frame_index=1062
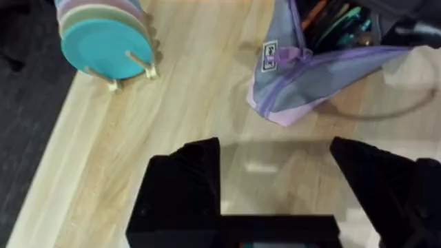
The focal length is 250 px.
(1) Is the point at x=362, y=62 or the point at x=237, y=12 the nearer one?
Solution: The point at x=362, y=62
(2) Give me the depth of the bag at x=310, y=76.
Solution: 27.2 cm
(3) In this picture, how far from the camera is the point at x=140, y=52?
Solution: 36.0 cm
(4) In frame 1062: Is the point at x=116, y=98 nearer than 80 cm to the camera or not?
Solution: Yep
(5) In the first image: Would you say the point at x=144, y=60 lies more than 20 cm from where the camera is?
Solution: Yep
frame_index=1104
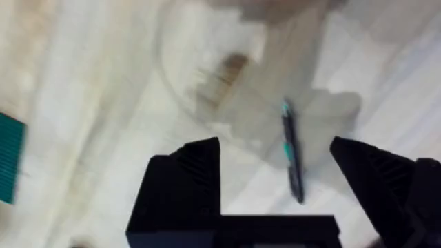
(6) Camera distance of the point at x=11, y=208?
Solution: 42.4 cm
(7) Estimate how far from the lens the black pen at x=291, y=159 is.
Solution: 31.8 cm
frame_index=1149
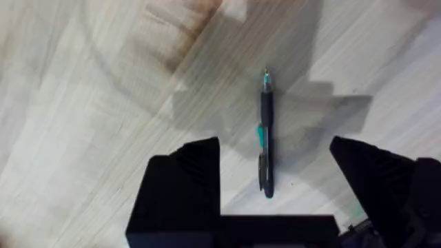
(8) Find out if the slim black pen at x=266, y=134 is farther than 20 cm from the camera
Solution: Yep
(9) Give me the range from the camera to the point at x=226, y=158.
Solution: 26.5 cm
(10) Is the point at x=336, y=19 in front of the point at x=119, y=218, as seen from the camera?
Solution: Yep
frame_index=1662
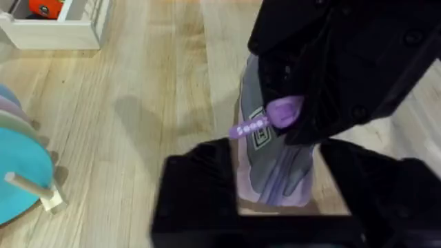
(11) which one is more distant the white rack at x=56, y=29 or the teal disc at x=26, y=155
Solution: The white rack
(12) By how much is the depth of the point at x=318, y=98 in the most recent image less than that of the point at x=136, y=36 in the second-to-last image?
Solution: 7.0 cm
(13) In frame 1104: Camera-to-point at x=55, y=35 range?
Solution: 30.5 cm
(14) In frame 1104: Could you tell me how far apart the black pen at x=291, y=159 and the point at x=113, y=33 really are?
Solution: 26.5 cm
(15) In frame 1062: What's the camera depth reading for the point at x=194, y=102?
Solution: 37.8 cm
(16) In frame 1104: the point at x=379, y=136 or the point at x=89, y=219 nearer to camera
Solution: The point at x=379, y=136
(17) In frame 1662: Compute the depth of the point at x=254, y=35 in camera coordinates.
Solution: 15.4 cm
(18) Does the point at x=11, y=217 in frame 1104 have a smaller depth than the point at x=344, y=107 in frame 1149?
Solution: Nope
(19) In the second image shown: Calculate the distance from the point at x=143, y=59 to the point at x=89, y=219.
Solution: 28.2 cm
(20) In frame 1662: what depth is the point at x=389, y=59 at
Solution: 10.2 cm
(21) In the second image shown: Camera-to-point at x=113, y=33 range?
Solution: 29.4 cm
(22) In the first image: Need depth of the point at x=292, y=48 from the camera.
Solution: 26.3 cm
